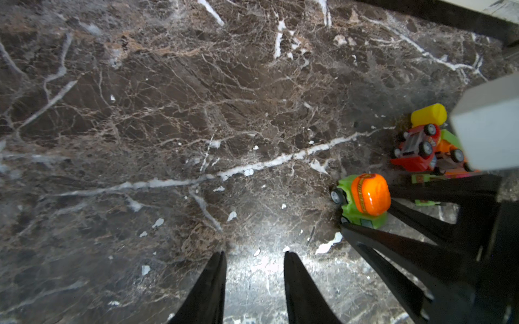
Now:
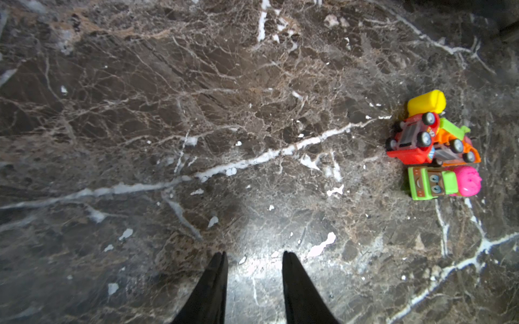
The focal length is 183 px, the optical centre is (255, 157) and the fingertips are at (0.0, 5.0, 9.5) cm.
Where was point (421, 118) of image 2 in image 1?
[423, 129]
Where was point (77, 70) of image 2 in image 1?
[124, 82]
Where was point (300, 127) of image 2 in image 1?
[311, 134]
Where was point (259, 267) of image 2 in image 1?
[272, 260]
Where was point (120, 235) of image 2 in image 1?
[153, 223]
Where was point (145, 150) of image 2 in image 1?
[176, 151]
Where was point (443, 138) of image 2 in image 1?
[445, 148]
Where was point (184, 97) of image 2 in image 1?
[210, 106]
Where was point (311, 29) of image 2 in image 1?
[321, 47]
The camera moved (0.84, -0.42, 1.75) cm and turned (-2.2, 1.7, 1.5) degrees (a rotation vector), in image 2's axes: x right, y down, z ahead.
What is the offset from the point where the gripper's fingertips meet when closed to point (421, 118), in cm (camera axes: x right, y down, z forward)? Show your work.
Same point in image 1: (423, 129)
Lens distortion: small
Without the rotation = (423, 129) rotated by (2.2, -1.7, -1.5) degrees = (414, 118)
Disparity in x = 414 − 421 = -7 px, too small to triangulate
Depth ≈ 16.7 cm
Right of the camera ≈ 15.3 cm
Down from the camera ≈ -3.3 cm
Offset = (right, down, depth) − fingertips = (15.3, -3.3, 16.7) − (0.0, 5.0, 9.5) = (15.3, -8.3, 7.2) cm
Between the fingers? no
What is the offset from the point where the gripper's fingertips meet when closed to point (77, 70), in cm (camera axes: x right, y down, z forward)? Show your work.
Same point in image 1: (124, 82)
Lens distortion: small
Without the rotation = (124, 82) rotated by (2.2, -1.7, -1.5) degrees = (111, 76)
Disparity in x = 111 − 77 = 34 px
Pixels from centre = 111 − 255 = -144 px
Depth = (focal length × move right − pixels from centre × move ahead) / disparity = (183 × 0.84 − (-144) × 1.75) / 34 = (153.72 − (-252)) / 34 = 405.72 / 34 = 11.9 cm
Right of the camera ≈ -11.6 cm
Down from the camera ≈ -5.3 cm
Offset = (right, down, depth) − fingertips = (-11.6, -5.3, 11.9) − (0.0, 5.0, 9.5) = (-11.6, -10.3, 2.4) cm
Between the fingers? no
